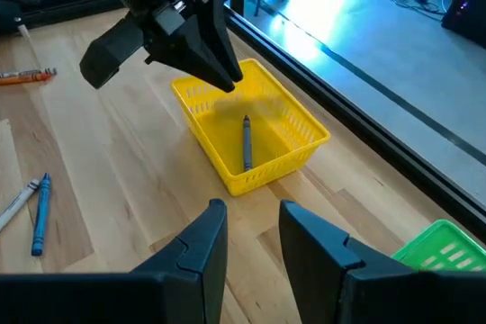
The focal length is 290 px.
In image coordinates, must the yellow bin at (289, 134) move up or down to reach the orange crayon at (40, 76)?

Up.

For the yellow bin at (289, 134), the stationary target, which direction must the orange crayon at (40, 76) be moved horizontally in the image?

Right.

